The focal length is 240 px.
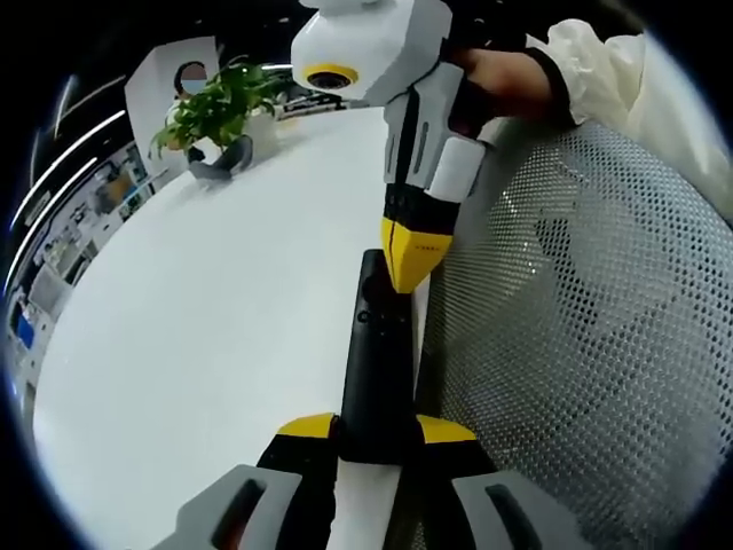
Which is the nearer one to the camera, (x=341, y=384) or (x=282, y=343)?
(x=341, y=384)

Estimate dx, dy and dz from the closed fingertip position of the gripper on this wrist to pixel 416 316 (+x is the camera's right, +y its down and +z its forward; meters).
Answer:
(0.028, -0.034, 0.043)

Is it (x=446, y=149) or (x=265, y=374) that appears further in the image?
(x=265, y=374)

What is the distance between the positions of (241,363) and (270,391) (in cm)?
3.5

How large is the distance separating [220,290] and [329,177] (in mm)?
244

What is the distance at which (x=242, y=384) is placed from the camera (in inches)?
5.48

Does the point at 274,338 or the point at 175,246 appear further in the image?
the point at 175,246

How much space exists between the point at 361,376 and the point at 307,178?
0.347 m

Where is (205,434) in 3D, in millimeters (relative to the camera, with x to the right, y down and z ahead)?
(-119, 97, 112)

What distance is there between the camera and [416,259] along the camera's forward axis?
0.132 metres

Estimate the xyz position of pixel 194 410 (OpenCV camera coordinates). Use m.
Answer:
(-0.135, 0.086, 0.123)

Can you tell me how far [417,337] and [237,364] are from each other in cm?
13.0

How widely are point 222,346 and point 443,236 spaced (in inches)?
6.97

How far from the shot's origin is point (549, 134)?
0.333 ft

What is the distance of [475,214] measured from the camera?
0.170 metres

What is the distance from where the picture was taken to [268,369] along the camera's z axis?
0.481 feet

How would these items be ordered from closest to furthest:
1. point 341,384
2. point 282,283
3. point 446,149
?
point 446,149 → point 341,384 → point 282,283

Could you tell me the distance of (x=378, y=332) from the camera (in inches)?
5.27

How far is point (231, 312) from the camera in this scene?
0.181 meters

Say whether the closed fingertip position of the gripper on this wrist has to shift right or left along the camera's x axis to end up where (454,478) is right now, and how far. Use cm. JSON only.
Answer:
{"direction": "right", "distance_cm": 2.5}

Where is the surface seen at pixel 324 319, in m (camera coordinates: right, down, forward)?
(-0.039, 0.019, 0.171)

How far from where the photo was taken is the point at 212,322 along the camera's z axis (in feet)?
0.573

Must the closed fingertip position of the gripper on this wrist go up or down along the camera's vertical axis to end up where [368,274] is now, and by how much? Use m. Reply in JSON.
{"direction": "up", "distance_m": 0.063}

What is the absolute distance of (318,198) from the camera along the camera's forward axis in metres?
0.297

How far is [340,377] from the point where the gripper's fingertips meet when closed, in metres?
0.028

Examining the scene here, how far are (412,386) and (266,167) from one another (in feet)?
1.716

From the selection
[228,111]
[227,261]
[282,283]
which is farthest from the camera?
[228,111]
